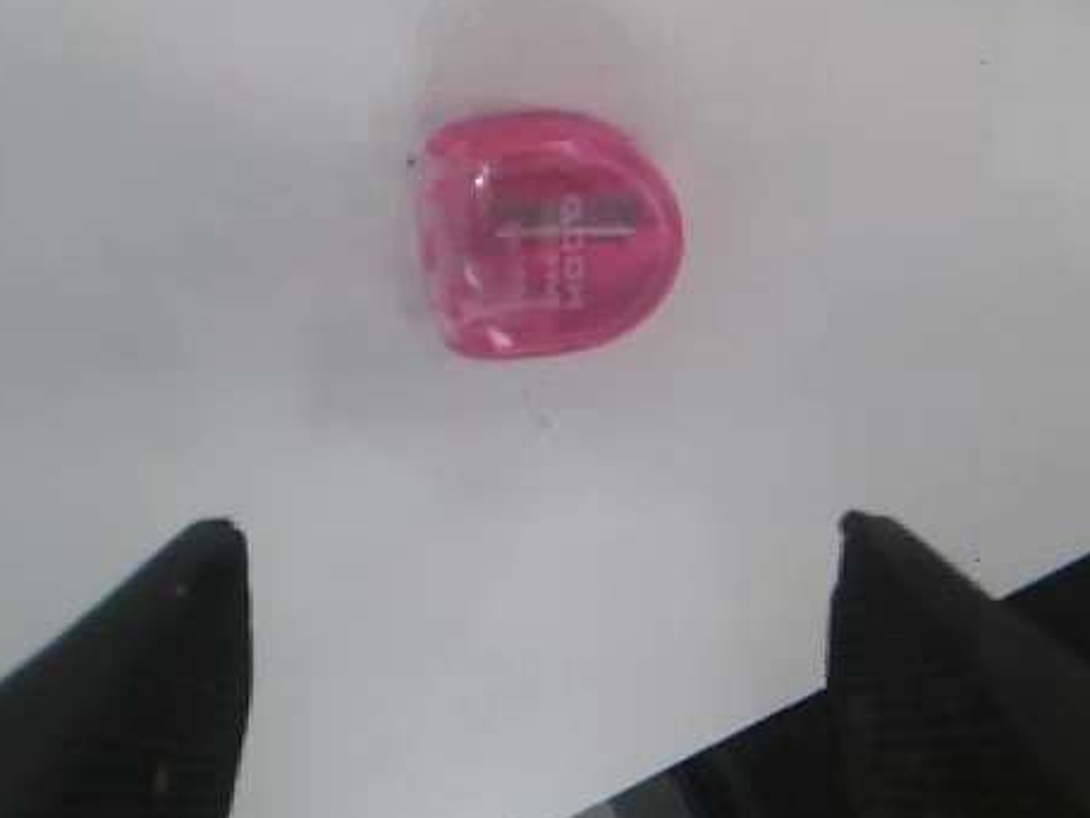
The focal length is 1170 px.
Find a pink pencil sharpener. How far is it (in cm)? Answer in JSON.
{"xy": [550, 223], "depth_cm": 17.9}
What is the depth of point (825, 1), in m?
0.19
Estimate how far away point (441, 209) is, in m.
0.18
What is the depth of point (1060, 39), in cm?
19.8
